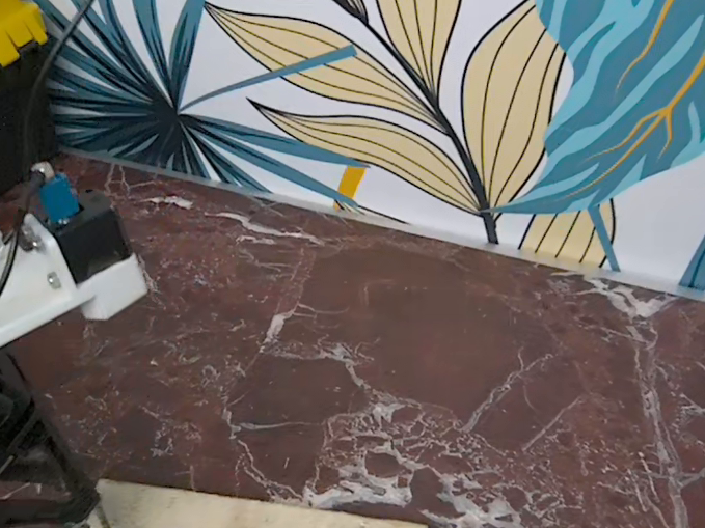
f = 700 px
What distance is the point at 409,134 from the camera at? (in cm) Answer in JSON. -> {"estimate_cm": 67.4}
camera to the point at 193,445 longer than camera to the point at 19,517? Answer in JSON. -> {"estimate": true}
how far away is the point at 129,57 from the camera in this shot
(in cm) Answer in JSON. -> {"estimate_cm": 74.1}
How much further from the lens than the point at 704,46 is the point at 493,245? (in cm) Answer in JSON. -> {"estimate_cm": 14.9}
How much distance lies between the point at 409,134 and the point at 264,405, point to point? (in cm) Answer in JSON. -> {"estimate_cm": 28.9}
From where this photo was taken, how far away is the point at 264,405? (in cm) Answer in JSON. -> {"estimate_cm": 51.6}
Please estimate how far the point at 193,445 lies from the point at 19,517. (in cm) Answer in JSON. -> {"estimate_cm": 19.2}
